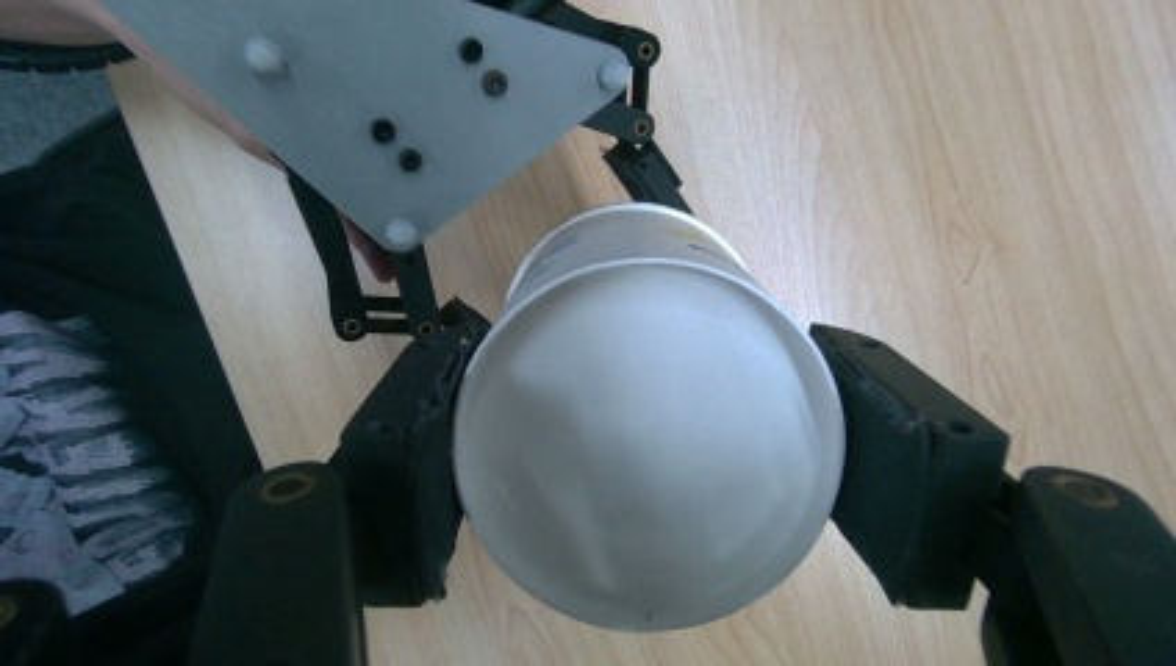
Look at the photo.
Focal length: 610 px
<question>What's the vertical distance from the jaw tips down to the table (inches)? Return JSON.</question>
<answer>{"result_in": 7.9}</answer>
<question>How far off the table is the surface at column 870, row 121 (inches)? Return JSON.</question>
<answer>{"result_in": 0.0}</answer>
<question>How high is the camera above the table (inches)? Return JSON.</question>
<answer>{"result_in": 12.2}</answer>
